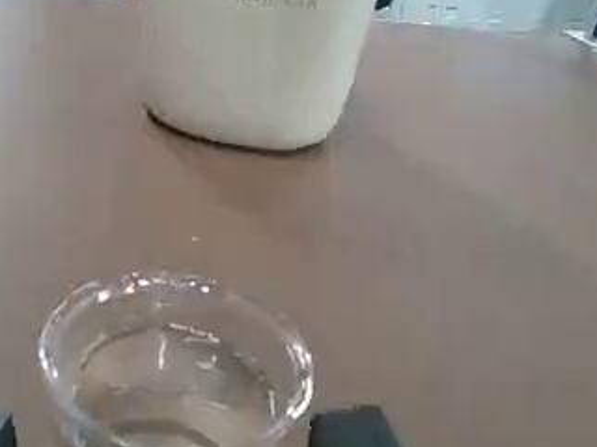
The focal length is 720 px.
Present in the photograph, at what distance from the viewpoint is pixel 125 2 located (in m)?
0.64

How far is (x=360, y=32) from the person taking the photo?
401 mm

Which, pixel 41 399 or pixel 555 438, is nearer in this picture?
pixel 41 399

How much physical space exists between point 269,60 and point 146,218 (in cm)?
11.3

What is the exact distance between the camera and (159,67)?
40.1 centimetres

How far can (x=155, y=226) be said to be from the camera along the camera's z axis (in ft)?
1.07

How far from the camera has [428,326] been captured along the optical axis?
306mm

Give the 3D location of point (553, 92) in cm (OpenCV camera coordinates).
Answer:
(21.8, -11.4, 64.7)

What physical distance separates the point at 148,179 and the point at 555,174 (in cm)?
26.8

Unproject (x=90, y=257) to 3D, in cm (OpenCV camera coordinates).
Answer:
(-8.7, 1.4, 29.4)

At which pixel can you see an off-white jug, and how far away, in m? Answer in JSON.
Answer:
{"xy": [265, 2], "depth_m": 0.363}

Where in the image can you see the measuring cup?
[176, 438]

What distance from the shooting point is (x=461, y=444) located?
252mm

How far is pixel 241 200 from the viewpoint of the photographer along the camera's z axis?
36.3 centimetres

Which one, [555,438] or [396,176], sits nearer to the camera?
[555,438]

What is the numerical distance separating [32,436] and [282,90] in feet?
0.79

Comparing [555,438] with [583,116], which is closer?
[555,438]

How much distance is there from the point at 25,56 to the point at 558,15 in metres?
2.60

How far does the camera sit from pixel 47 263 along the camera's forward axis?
0.931 ft
